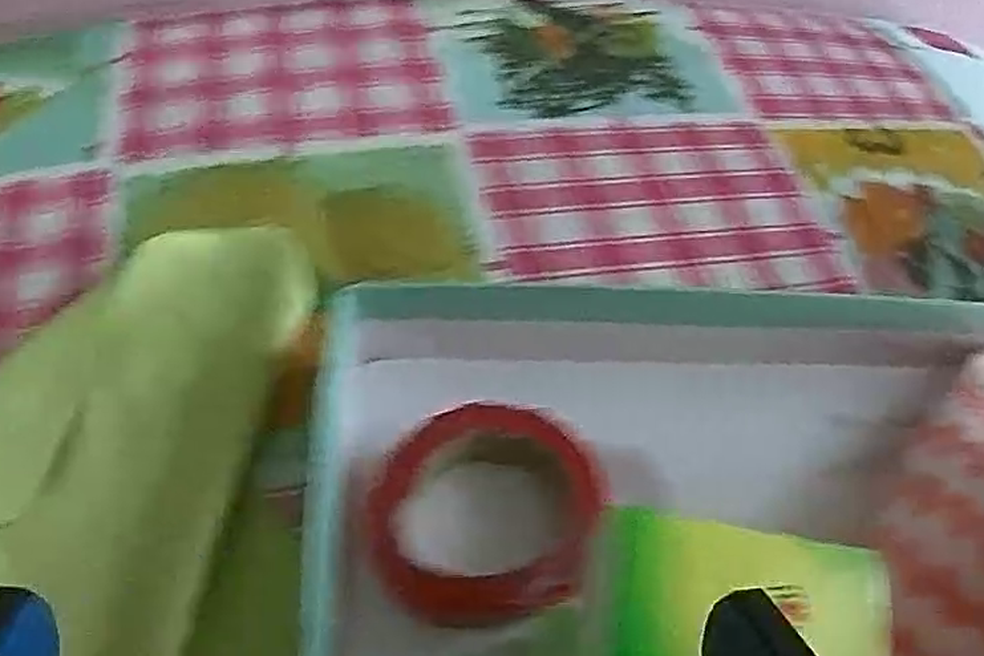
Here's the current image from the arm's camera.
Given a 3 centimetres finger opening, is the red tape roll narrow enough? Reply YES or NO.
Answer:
NO
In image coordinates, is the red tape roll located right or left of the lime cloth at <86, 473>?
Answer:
right
